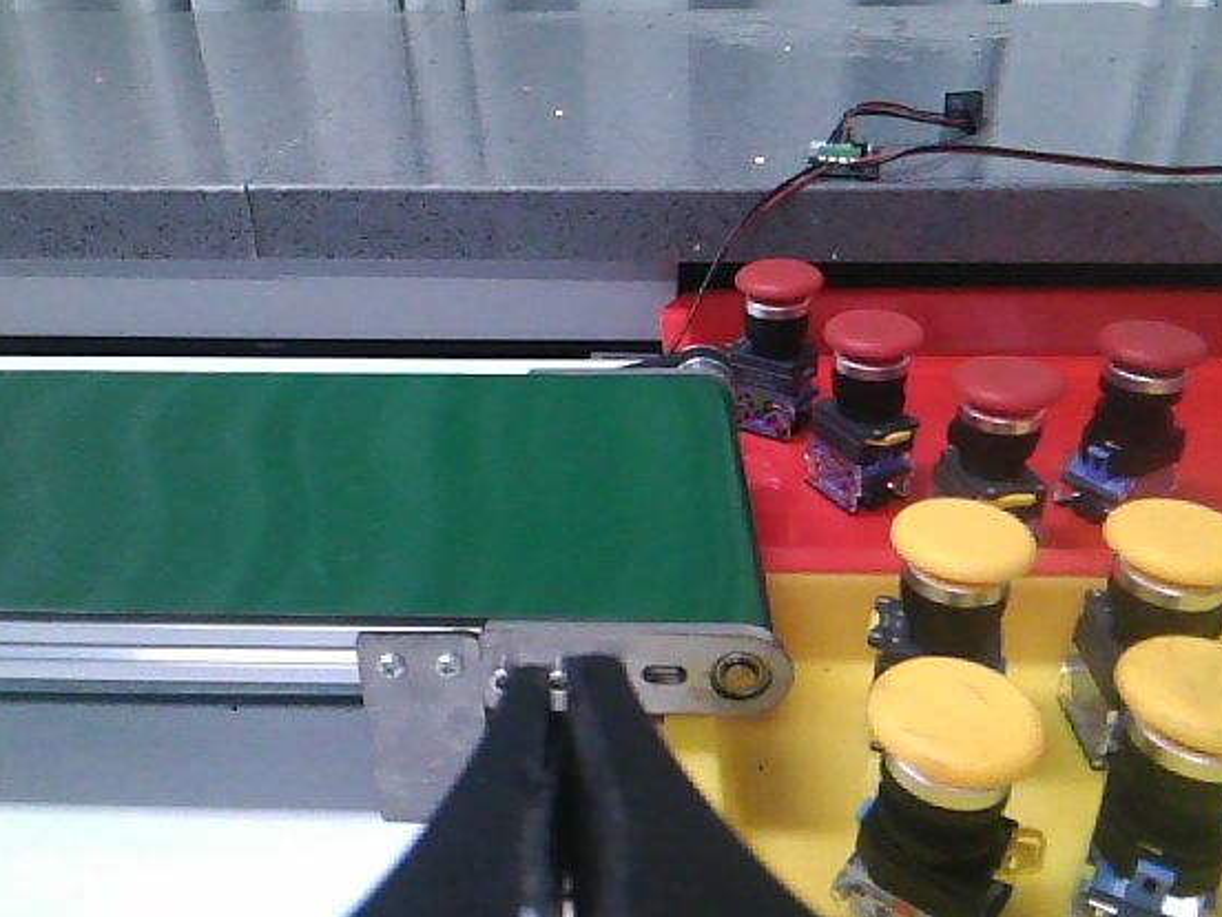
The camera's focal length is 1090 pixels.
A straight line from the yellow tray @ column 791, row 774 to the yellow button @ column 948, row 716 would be 3.7 inches long.
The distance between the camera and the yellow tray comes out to 13.1 inches.
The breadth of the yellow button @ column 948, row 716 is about 1.5 inches.
